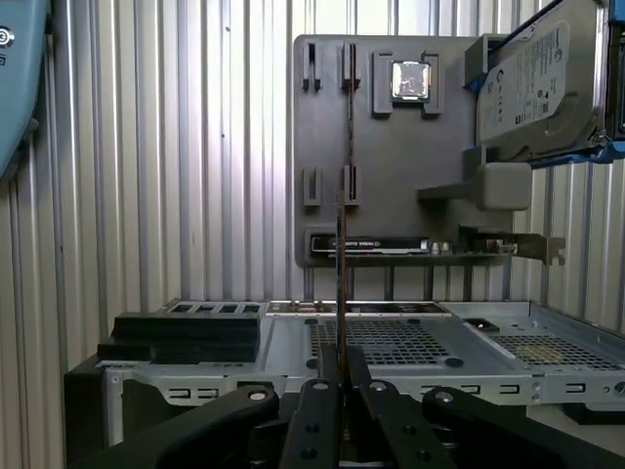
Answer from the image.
the hard drive at (536,82) → the square chip at (410,80) length:
4.2 inches
depth to the square chip at (410,80):
13.6 inches
farther from lens, the hard drive at (536,82) or the point at (335,388):
The hard drive at (536,82)
spatial distance the point at (145,94) to the point at (470,167):
12.1 inches
the point at (138,107) observed depth:
14.1 inches
the point at (145,94) range from camera:
14.1 inches
measured depth of the point at (126,376):
8.2 inches
